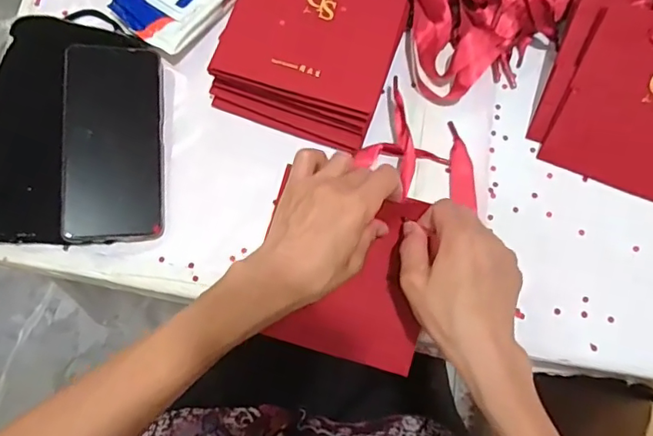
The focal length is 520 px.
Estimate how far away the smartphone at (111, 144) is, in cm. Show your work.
Edge pixels: (112, 46), (112, 242)
True size across the line of sight ≈ 16.6 cm
Apparent size = 242 - 46 = 196 px
Distance = focal length * true size / apparent size = 520 * 16.6 / 196 = 44.0 cm
